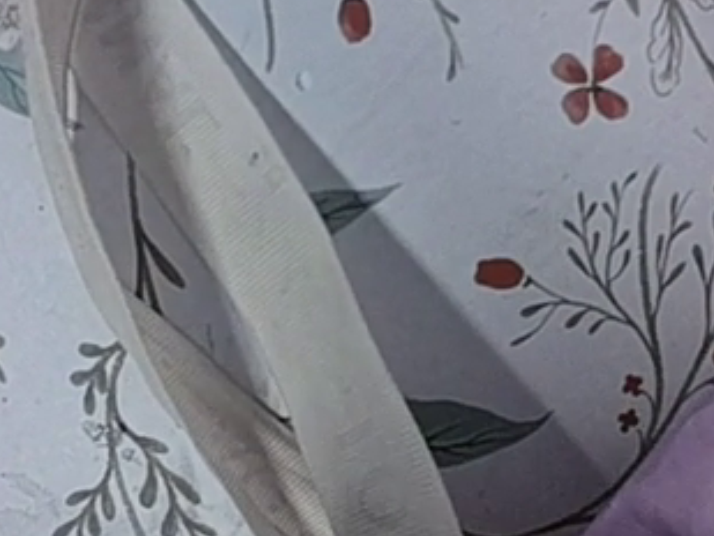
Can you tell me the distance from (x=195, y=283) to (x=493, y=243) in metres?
0.051

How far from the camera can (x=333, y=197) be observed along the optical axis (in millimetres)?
131

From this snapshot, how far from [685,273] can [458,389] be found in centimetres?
4.5

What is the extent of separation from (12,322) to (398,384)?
0.070m

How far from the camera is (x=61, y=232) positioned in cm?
13.2

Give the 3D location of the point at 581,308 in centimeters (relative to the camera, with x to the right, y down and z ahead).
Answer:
(3.8, 0.7, 13.2)

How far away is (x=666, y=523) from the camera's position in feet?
0.318

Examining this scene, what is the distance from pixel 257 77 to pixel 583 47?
5.6 cm

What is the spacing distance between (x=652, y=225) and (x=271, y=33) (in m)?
0.073

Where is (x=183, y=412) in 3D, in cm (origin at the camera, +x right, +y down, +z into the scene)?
(-3.0, 2.6, 13.5)

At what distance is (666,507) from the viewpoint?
0.098 m

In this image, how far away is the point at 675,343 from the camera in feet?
0.435

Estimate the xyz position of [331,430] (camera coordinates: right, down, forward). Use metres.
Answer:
(-0.004, 0.027, 0.129)

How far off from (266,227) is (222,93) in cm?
2.4

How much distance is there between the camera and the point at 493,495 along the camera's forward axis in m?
0.137

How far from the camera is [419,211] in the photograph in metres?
0.131

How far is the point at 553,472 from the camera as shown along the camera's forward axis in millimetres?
136

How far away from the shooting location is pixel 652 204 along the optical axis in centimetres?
13.0
